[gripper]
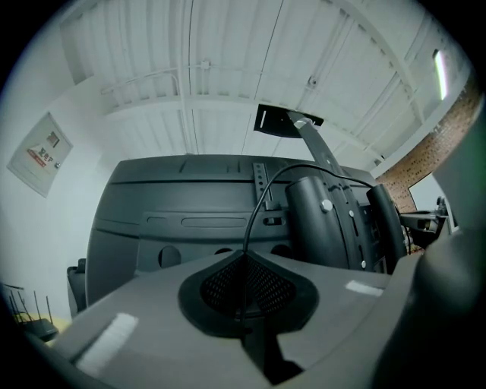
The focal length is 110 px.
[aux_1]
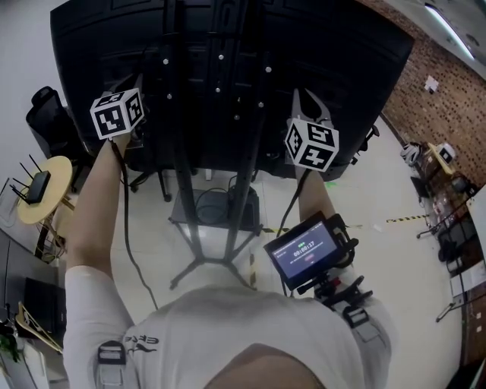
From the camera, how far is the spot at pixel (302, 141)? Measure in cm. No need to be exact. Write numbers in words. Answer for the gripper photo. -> One hundred sixty-nine centimetres.
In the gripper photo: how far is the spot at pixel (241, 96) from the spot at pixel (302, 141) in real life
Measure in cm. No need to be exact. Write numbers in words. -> One hundred twenty centimetres.
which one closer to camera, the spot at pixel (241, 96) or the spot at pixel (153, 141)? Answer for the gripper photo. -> The spot at pixel (241, 96).
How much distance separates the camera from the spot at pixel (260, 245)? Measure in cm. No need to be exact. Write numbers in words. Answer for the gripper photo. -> Fourteen centimetres.
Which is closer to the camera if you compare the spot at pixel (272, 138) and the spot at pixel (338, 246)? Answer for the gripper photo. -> The spot at pixel (338, 246).
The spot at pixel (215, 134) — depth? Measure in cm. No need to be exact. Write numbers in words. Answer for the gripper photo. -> One hundred fifty-two centimetres.
